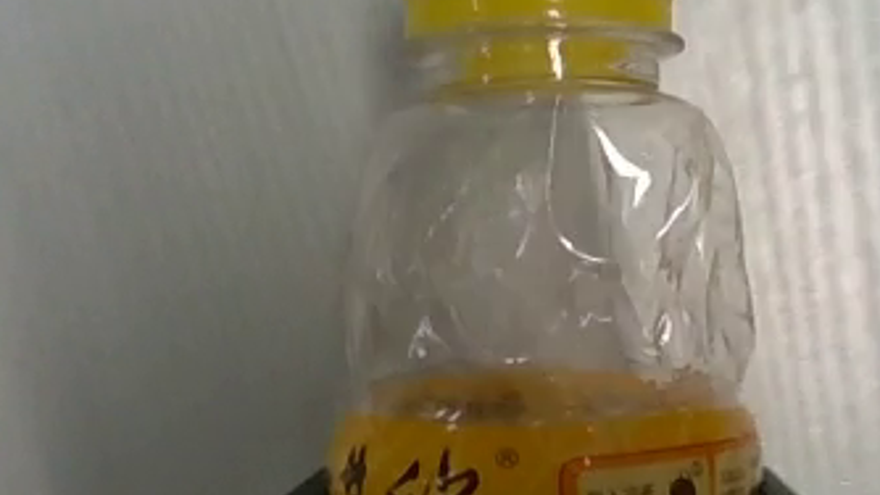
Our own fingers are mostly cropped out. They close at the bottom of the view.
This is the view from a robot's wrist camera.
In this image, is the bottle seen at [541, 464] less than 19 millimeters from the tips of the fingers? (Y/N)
N
